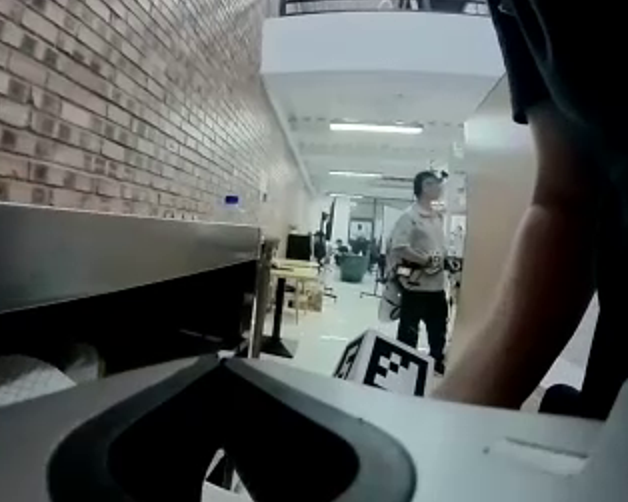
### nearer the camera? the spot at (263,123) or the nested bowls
not found

